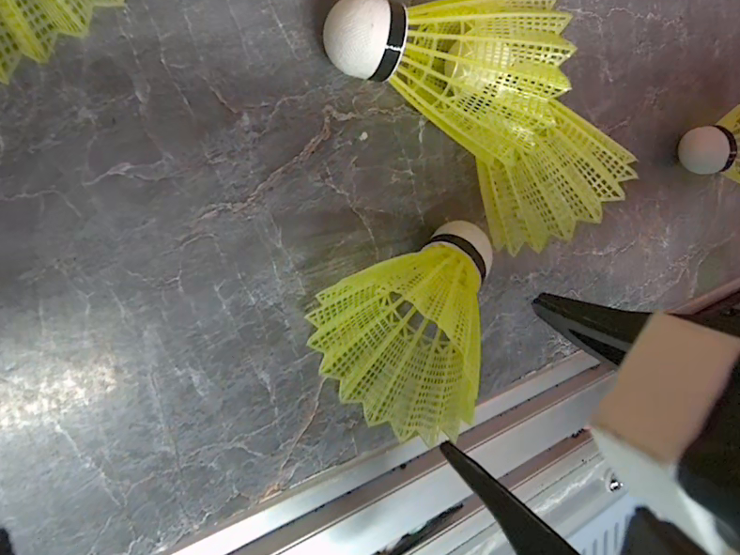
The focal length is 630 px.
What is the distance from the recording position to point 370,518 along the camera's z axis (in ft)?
0.885

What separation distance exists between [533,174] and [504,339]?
9.2cm

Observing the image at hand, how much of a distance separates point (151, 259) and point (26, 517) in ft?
0.247

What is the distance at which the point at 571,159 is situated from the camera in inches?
9.69

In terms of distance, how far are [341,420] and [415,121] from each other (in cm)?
11.4

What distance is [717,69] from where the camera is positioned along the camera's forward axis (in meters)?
0.419

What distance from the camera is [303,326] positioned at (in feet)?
0.762

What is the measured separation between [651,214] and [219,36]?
0.291m

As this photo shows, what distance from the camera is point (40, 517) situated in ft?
0.597

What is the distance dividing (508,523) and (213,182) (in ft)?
0.456

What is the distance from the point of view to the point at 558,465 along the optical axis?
0.353 m

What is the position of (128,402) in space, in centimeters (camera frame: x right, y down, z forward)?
(-7.4, 3.5, 19.3)

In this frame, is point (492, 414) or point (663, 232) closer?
point (492, 414)

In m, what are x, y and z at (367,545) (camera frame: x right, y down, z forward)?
(-0.002, 0.100, 0.271)

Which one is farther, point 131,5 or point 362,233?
point 362,233

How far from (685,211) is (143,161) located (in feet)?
1.158

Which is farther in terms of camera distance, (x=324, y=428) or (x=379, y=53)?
(x=324, y=428)

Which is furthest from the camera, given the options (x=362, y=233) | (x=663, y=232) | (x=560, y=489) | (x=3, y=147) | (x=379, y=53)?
(x=663, y=232)

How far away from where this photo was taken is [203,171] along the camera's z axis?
0.644 feet

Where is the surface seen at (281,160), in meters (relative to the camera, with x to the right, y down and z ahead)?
(-0.031, -0.039, 0.215)

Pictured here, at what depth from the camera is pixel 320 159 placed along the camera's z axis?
22.6 centimetres

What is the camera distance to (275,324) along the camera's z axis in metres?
0.224

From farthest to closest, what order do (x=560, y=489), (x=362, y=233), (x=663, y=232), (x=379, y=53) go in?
(x=663, y=232) → (x=560, y=489) → (x=362, y=233) → (x=379, y=53)
